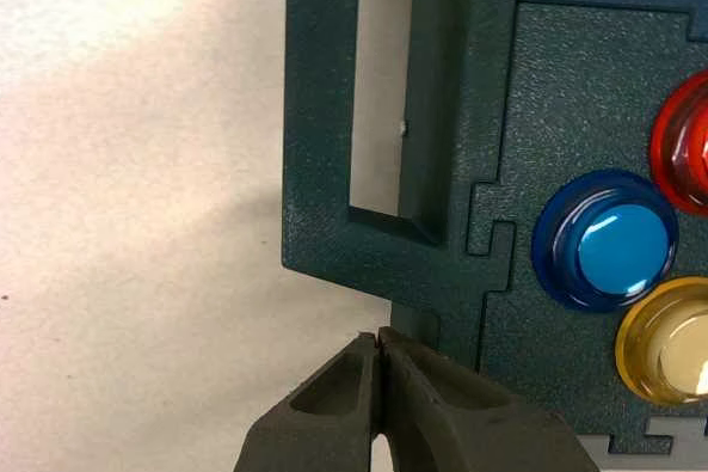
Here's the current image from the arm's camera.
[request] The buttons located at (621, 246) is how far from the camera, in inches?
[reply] 4.4 inches
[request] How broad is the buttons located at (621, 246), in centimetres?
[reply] 3.2 centimetres
